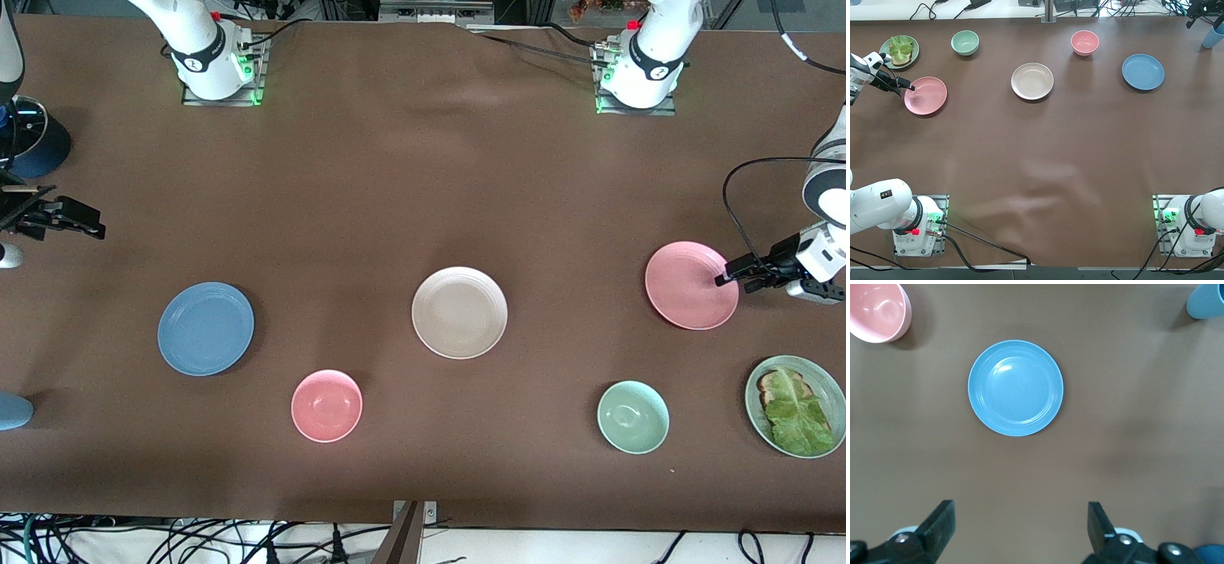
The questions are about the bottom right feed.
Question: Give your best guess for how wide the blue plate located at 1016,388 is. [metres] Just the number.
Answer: 0.201

